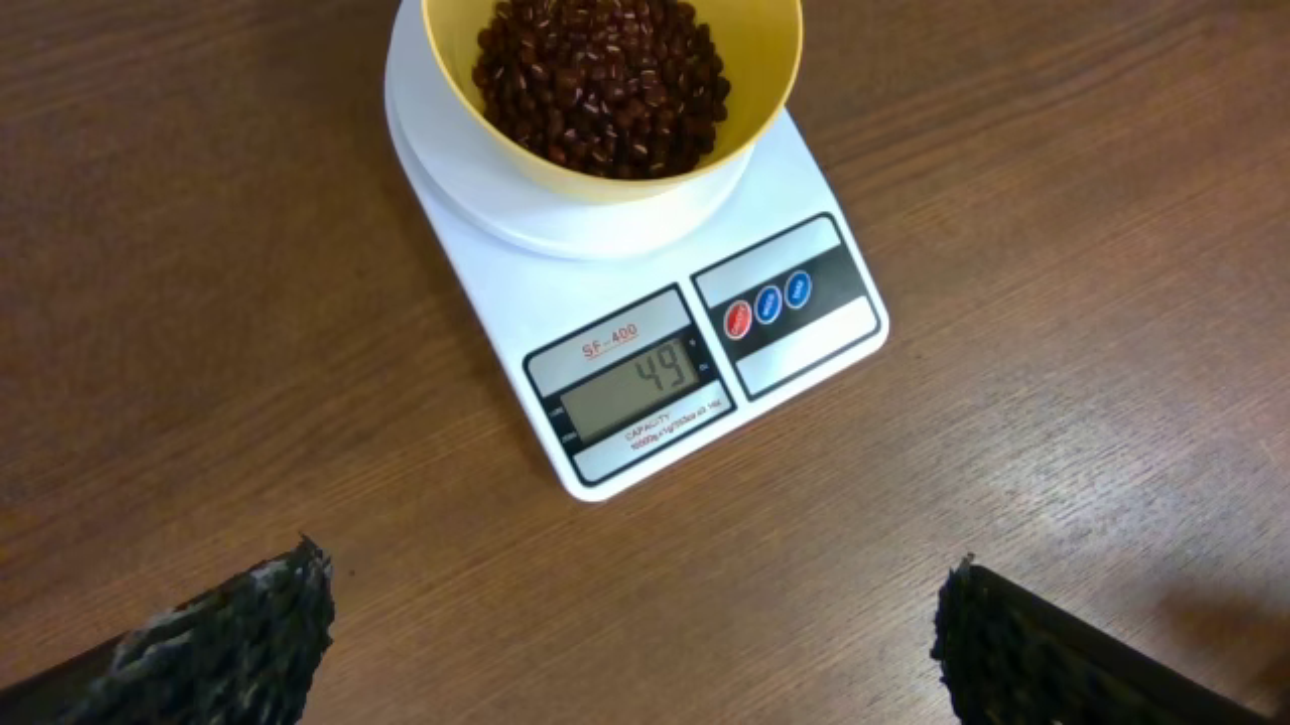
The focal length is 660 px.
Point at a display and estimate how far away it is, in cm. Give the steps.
Position in the image: (619, 393)
Edges: (570, 419), (688, 358)
Apparent size = sqrt((688 - 570)^2 + (419 - 358)^2) = 133 px
Real size ≈ 5.2 cm
Distance from the camera = focal length * real size / apparent size = 660 * 5.2 / 133 = 25.8 cm
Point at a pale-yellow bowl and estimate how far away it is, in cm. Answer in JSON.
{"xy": [758, 79], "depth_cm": 22.9}
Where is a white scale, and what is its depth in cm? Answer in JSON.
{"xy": [678, 305], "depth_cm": 25.7}
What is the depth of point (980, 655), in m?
0.088
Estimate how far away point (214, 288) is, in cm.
25.1
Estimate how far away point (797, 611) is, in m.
0.269
